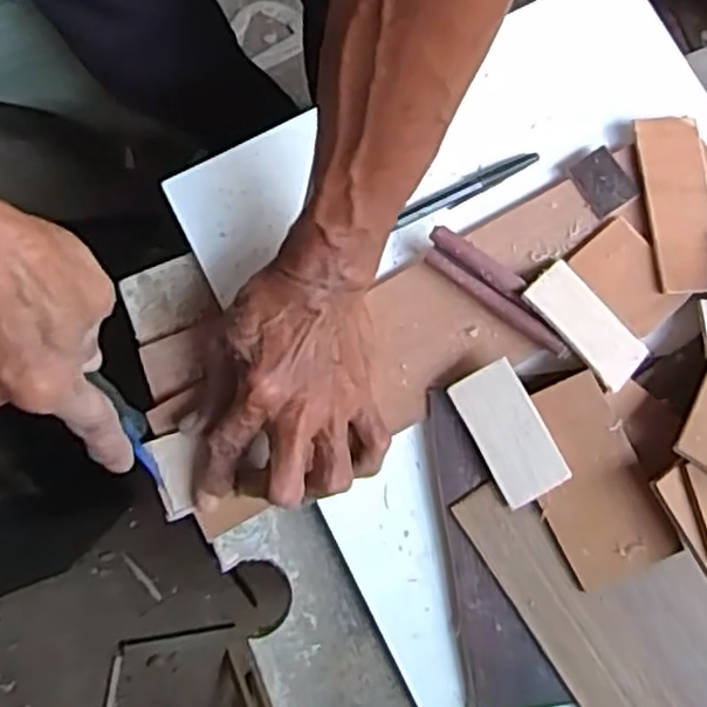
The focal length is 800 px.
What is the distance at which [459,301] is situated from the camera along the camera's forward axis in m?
0.475

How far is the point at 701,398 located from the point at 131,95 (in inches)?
22.69

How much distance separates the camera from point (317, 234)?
16.29 inches

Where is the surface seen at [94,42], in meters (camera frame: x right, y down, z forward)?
(-0.218, -0.264, 0.678)

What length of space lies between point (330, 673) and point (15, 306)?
27.2cm

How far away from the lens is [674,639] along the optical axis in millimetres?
451

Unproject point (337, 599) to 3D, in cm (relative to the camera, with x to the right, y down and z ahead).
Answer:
(-0.7, 14.0, 48.3)

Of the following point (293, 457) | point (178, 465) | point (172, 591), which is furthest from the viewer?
point (172, 591)

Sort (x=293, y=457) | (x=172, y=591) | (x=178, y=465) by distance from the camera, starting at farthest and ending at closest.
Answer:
(x=172, y=591), (x=178, y=465), (x=293, y=457)

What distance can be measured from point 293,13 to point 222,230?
30.18 inches

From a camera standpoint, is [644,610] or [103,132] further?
[103,132]

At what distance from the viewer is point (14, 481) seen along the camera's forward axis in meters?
0.810

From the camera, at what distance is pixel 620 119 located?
484 millimetres

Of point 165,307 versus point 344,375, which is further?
point 165,307

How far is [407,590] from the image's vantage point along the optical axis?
47.3cm

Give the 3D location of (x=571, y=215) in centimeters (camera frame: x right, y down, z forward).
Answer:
(13.5, -8.5, 47.5)

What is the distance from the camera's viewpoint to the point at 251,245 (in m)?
0.503

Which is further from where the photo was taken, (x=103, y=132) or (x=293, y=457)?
(x=103, y=132)

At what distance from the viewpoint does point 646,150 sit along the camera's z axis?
0.468 metres

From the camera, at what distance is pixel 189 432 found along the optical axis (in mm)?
472

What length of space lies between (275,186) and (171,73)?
26.4 centimetres

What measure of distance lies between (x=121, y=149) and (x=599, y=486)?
0.880 metres

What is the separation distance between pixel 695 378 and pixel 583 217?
0.382 feet
